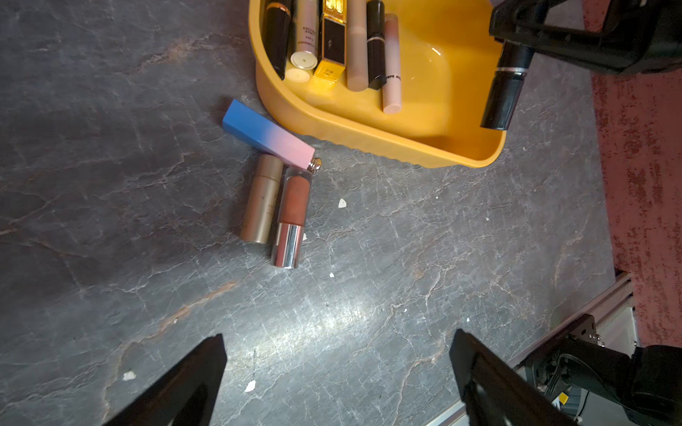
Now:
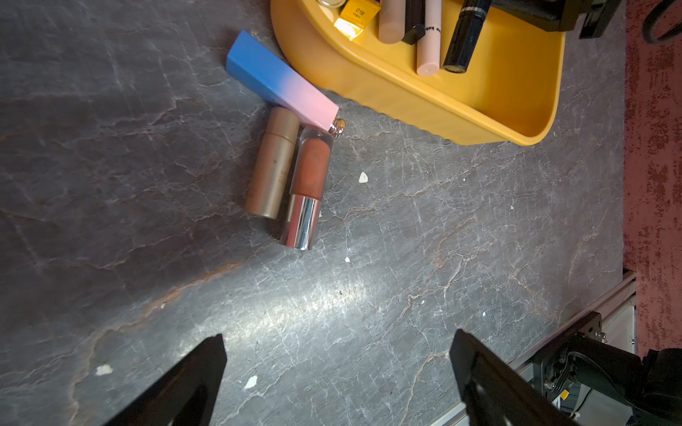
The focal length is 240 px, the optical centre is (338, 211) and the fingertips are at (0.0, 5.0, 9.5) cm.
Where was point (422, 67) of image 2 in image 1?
[388, 107]
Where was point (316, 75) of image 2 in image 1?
[294, 126]
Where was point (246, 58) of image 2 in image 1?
[236, 120]
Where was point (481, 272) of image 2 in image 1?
[461, 280]
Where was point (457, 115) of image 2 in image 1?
[411, 149]
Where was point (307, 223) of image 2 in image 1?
[292, 246]
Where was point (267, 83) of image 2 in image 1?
[254, 137]
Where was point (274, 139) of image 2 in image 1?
[262, 180]
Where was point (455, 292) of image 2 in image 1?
[437, 300]
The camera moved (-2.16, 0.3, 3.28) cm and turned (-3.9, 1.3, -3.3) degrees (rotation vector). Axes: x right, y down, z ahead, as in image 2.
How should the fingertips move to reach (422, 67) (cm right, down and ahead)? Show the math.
In image 1: (388, 107)
Lens distortion: small
Corrected for the turn = (388, 107) rotated by (3.9, -1.3, 3.3) degrees = (390, 91)
Parallax in x = 390 - 422 = -32 px
Pixels from centre = 390 - 338 = 52 px
Depth = (focal length × move right - pixels from centre × move ahead) / parallax = (240 × (-2.16) - 52 × 3.28) / (-32) = (-518.4 - 170.56) / (-32) = -688.96 / (-32) = 21.5 cm
Right of the camera ≈ 7.6 cm
Down from the camera ≈ -12.1 cm
From the fingertips = (right, down, depth) - fingertips = (7.6, -12.1, 21.5) - (0.0, 5.0, 9.5) = (7.6, -17.1, 12.0) cm
Would the fingertips close on that exact spot? no
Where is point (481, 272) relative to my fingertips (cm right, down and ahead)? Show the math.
In image 1: (461, 280)
Lens distortion: small
Corrected for the turn = (461, 280) rotated by (3.9, -1.3, 3.3) degrees = (449, 269)
Parallax in x = 449 - 481 = -32 px
Pixels from centre = 449 - 338 = 111 px
Depth = (focal length × move right - pixels from centre × move ahead) / parallax = (240 × (-2.16) - 111 × 3.28) / (-32) = (-518.4 - 364.08) / (-32) = -882.48 / (-32) = 27.6 cm
Right of the camera ≈ 16.4 cm
Down from the camera ≈ 6.6 cm
From the fingertips = (right, down, depth) - fingertips = (16.4, 6.6, 27.6) - (0.0, 5.0, 9.5) = (16.4, 1.6, 18.1) cm
Would the fingertips close on that exact spot? no
